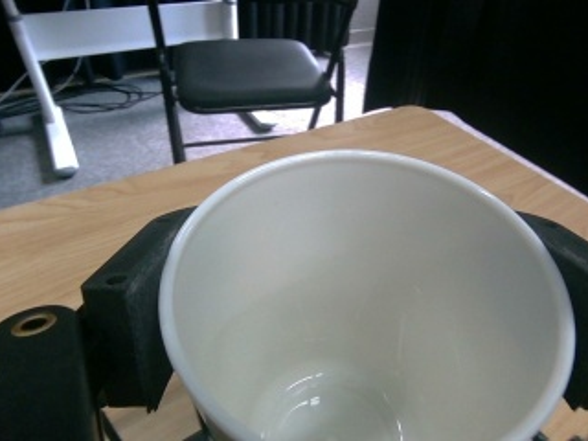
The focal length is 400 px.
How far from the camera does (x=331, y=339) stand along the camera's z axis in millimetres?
124

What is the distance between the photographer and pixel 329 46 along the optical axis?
2.17m

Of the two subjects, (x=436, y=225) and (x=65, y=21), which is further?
(x=65, y=21)

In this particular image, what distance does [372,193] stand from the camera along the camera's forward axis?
90mm

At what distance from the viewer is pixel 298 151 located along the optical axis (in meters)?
0.40

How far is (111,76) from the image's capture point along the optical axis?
187.6 cm

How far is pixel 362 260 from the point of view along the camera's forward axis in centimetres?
10.0

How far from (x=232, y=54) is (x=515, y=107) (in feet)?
2.78

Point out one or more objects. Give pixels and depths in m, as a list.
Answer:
- white cup [364, 296]: 0.109 m

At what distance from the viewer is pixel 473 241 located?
0.270ft

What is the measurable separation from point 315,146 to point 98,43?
1.43 meters

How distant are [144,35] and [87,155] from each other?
50.3cm

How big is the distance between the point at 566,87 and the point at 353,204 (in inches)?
48.30

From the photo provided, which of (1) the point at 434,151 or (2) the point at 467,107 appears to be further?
(2) the point at 467,107

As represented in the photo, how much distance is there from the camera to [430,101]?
1.37 meters

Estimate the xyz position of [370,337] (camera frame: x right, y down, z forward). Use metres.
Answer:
(0.023, 0.035, 0.118)

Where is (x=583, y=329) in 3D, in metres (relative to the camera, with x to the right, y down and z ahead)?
(0.052, 0.019, 0.068)
